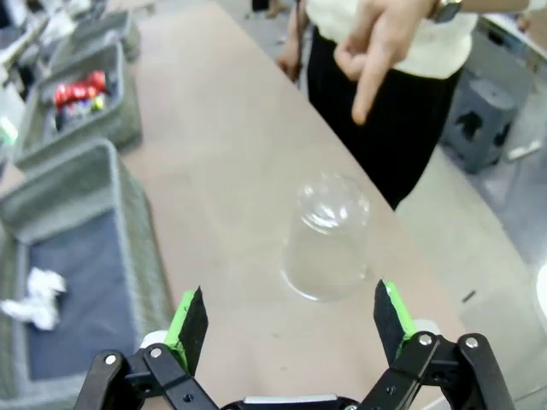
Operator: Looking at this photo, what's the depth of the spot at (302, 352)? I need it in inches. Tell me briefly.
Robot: The camera sees the spot at (302, 352) at a depth of 10.3 in.
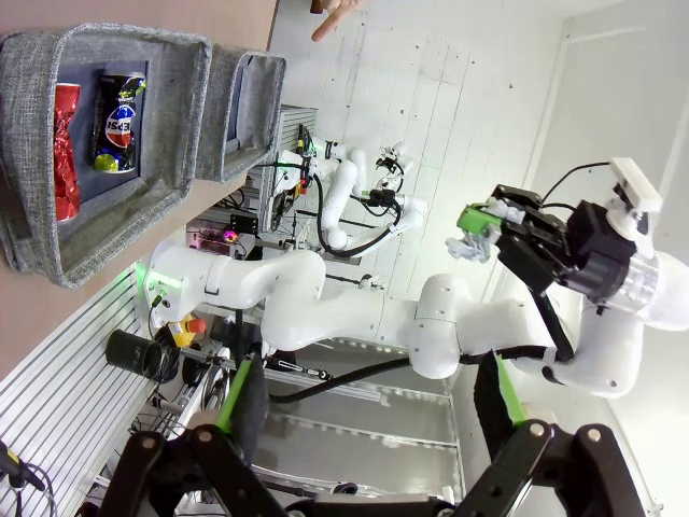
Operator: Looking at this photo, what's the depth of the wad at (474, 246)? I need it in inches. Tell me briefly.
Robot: The camera sees the wad at (474, 246) at a depth of 14.4 in.
